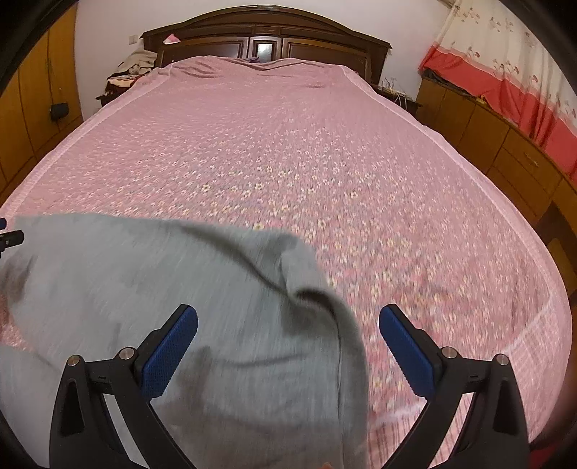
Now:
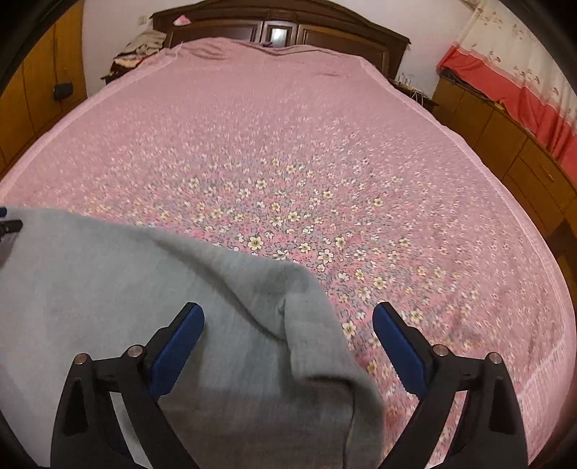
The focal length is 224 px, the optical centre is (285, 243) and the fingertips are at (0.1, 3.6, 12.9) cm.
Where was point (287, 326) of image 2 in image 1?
[285, 277]
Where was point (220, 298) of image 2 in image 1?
[235, 264]
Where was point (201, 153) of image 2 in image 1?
[209, 165]
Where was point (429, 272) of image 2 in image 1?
[397, 243]
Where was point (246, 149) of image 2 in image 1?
[245, 160]
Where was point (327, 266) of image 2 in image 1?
[312, 240]
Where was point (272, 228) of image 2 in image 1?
[270, 217]
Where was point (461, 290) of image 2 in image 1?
[426, 255]
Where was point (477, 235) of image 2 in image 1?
[444, 215]
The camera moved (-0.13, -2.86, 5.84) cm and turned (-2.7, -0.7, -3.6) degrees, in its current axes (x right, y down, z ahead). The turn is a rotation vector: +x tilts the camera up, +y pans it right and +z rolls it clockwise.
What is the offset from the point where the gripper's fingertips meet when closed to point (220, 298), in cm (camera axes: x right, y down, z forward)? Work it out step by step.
Match in image 1: (235, 264)
Lens distortion: small
With the camera's turn undone = (235, 264) rotated by (2.7, 0.7, 3.6) degrees = (237, 250)
Shift in y = 250 - 298 = -48 px
Pixels from centre = 250 - 243 = 7 px
Depth = (focal length * move down - pixels from centre * move ahead) / shift = (224 * (-2.86) - 7 * 5.84) / (-48) = (-640.64 - 40.88) / (-48) = -681.52 / (-48) = 14.2 cm
Right of the camera ≈ -4.3 cm
Down from the camera ≈ 3.7 cm
Offset = (right, down, depth) - fingertips = (-4.3, 3.7, 14.2) - (0.1, 3.6, 12.9) = (-4.4, 0.1, 1.3) cm
Is that point where the fingertips would close? maybe
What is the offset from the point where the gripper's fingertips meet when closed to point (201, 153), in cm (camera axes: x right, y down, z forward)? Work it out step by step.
Match in image 1: (209, 165)
Lens distortion: too large to triangulate
Estimated depth ≈ 23.4 cm
Right of the camera ≈ -9.9 cm
Down from the camera ≈ -10.5 cm
Offset = (right, down, depth) - fingertips = (-9.9, -10.5, 23.4) - (0.1, 3.6, 12.9) = (-10.0, -14.1, 10.5) cm
Is that point where the fingertips would close? no
